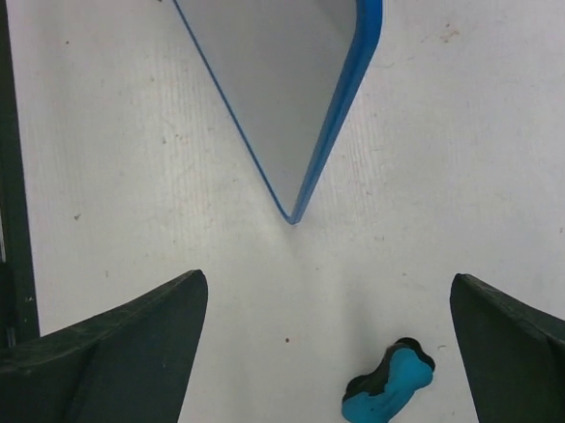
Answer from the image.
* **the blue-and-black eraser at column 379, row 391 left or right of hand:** right
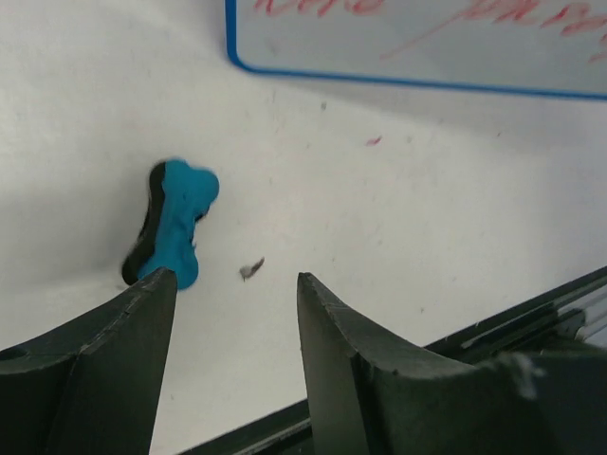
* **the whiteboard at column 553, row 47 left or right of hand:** right
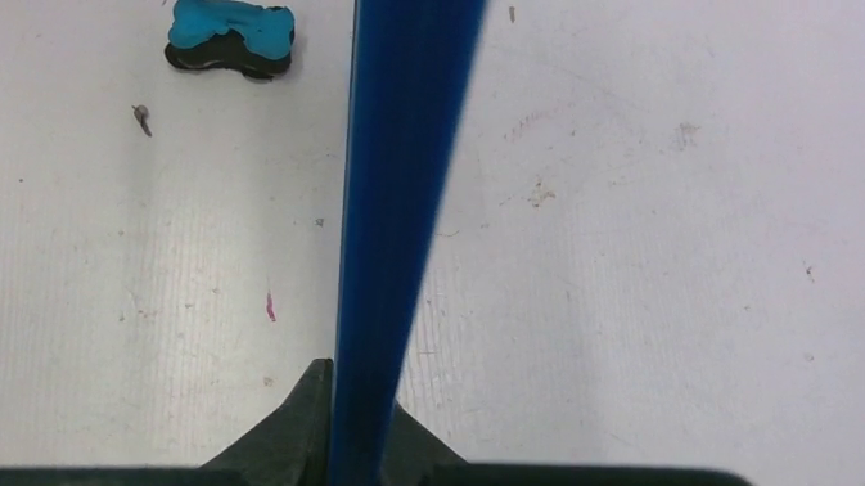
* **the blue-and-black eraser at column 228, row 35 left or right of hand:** left
